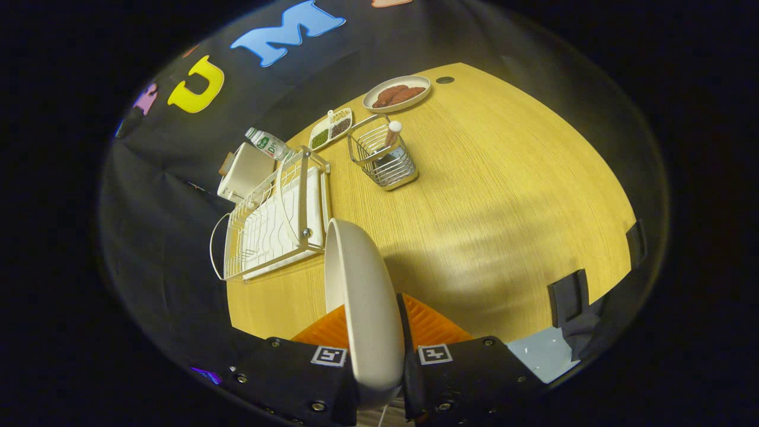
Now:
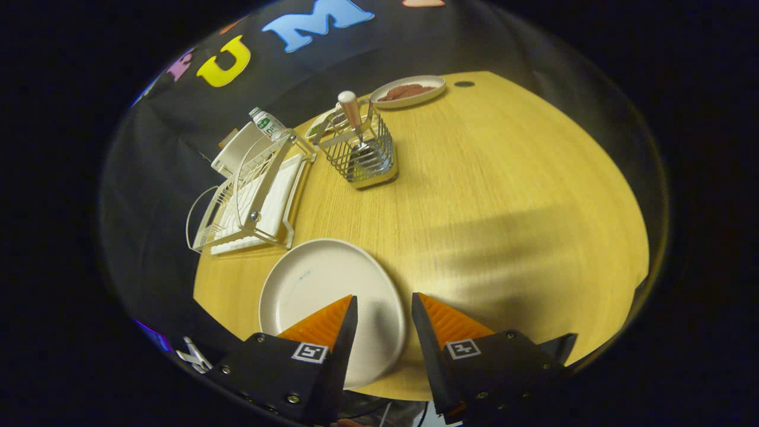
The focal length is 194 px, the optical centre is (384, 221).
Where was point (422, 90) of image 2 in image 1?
[411, 92]
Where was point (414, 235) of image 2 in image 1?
[449, 219]
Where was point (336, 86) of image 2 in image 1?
[321, 94]
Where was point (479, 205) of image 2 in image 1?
[489, 189]
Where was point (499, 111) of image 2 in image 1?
[483, 105]
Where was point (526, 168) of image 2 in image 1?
[516, 154]
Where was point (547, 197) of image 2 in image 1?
[536, 175]
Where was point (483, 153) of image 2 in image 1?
[481, 146]
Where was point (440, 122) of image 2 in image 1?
[437, 122]
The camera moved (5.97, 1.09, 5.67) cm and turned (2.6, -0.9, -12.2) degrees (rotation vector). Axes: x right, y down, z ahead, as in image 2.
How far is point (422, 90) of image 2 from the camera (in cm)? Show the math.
Match in image 1: (411, 92)
Lens distortion: too large to triangulate
Estimated depth ≈ 35.8 cm
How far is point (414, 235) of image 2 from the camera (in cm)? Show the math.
Match in image 1: (449, 219)
Lens distortion: small
With the camera's turn undone = (449, 219) rotated by (-2.6, 0.9, 12.2) degrees = (451, 242)
Parallax in x = 451 − 414 = 37 px
Pixels from centre = 451 − 384 = 67 px
Depth = (focal length × move right − pixels from centre × move ahead) / parallax = (194 × 5.97 − 67 × 5.67) / 37 = (1158.18 − 379.89) / 37 = 778.29 / 37 = 21.0 cm
